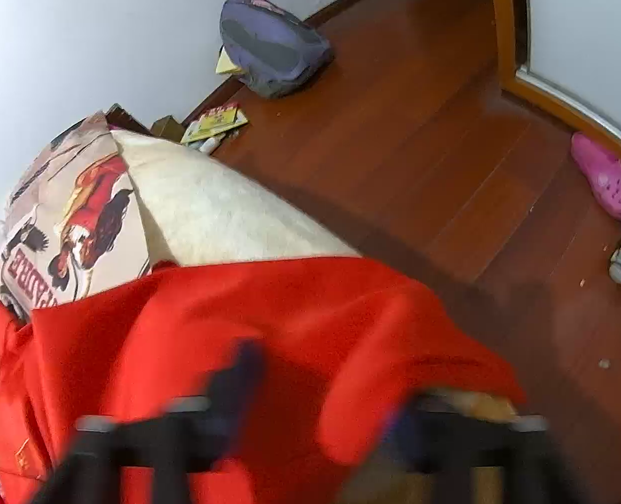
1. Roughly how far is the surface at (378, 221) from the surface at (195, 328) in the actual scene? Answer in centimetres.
61.0 cm
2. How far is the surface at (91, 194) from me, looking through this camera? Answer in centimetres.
29.3 cm
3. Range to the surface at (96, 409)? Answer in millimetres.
122 mm
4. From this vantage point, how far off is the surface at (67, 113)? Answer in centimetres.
82.4 cm
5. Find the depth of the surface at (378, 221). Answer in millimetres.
695 mm
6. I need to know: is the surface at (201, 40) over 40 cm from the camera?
Yes
